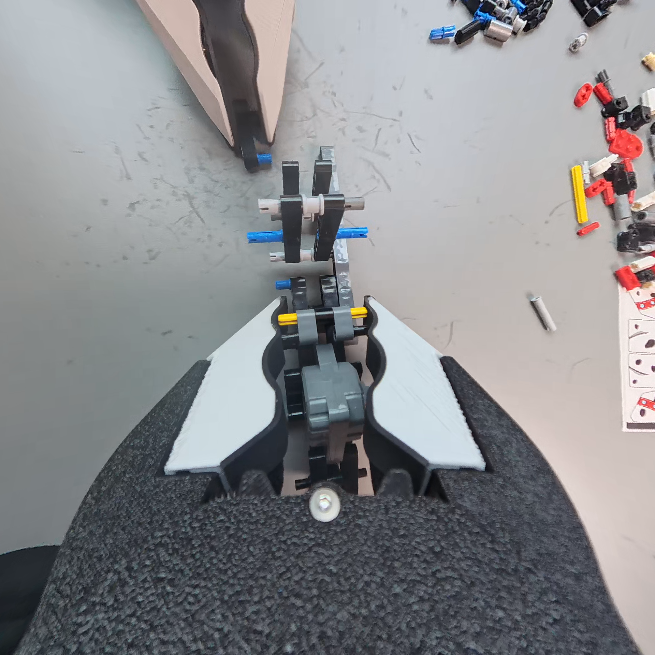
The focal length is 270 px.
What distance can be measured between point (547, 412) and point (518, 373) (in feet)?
0.109

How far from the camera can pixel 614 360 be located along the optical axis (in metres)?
0.191

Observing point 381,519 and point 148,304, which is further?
point 148,304

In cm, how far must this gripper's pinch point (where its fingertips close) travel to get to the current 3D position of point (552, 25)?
26.3

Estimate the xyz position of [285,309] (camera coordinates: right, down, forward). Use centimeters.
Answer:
(-2.0, -0.9, 12.8)

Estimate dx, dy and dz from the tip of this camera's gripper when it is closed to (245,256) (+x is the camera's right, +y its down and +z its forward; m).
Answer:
(-0.047, -0.026, 0.006)

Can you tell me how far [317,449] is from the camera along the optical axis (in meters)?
0.125

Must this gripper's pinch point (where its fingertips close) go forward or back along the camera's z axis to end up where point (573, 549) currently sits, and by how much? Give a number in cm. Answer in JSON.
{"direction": "back", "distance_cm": 10.3}

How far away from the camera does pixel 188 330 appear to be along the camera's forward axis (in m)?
0.152

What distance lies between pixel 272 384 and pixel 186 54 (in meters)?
0.154

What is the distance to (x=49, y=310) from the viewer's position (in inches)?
5.60

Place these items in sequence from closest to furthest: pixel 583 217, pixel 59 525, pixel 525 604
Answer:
pixel 525 604
pixel 59 525
pixel 583 217

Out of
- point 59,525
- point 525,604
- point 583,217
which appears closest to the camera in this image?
point 525,604

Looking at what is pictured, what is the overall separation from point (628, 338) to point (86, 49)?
0.383 meters

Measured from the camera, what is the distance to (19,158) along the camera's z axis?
14.4 centimetres

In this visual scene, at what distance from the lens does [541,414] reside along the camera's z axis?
181 millimetres

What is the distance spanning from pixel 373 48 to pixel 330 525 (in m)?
0.251

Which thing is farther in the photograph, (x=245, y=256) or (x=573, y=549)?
(x=245, y=256)

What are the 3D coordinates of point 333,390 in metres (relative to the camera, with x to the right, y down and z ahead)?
(0.002, 0.025, 0.109)

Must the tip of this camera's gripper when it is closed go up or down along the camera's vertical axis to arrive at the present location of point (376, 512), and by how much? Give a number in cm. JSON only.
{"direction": "down", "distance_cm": 4.8}

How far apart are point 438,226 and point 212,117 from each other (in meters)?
0.144

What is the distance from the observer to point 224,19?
0.536 ft

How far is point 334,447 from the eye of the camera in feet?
0.384

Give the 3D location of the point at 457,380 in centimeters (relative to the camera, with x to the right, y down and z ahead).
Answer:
(4.0, 1.6, 8.5)

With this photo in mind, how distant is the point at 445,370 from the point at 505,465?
32mm

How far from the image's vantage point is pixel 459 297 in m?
0.177

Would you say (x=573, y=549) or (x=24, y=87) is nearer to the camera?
(x=573, y=549)
